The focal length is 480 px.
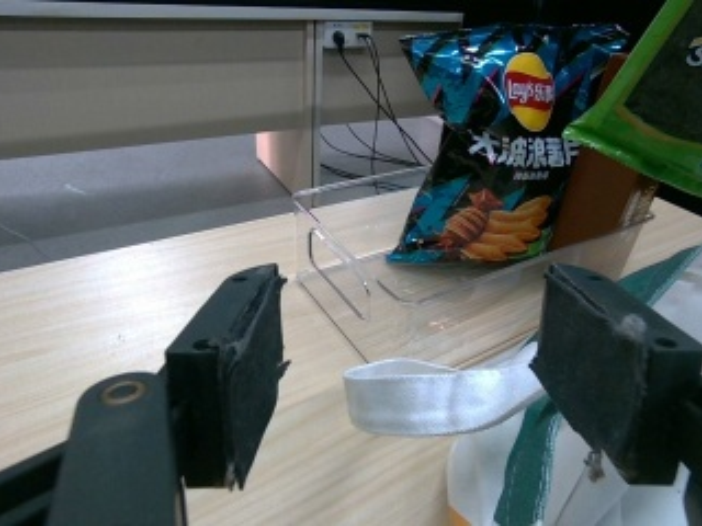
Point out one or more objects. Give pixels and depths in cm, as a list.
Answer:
- brown box (597,198): 35.7 cm
- blue chips bag (492,141): 34.6 cm

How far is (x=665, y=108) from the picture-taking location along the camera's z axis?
0.24m

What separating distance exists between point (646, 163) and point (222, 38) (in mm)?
1382

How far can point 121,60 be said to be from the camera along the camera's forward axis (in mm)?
1292

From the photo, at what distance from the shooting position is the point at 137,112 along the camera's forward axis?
1.38 metres

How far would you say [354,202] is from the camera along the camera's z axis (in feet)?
1.33

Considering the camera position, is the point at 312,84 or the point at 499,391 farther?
the point at 312,84

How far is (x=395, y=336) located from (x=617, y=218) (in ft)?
0.65

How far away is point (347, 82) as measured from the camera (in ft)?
5.34

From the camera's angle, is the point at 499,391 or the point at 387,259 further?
the point at 387,259

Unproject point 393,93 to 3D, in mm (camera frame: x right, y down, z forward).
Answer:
(156, -614, 1718)

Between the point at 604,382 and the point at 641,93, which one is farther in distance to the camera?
the point at 641,93

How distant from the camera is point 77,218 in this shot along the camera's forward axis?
5.501ft

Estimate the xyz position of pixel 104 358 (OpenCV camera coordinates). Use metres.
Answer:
(-0.163, 0.063, 0.323)

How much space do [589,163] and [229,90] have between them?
1324 mm

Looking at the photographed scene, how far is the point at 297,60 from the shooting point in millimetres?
1524

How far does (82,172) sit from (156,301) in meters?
1.88

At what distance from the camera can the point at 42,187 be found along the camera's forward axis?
183.9cm
